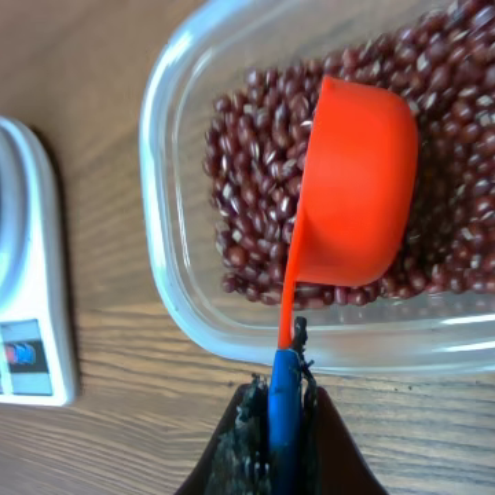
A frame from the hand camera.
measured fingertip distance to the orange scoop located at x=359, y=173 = 6.2 centimeters
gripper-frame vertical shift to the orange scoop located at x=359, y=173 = up by 3.9 centimeters
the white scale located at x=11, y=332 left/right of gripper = left
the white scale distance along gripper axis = 19.8 centimeters
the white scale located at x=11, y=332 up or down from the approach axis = down
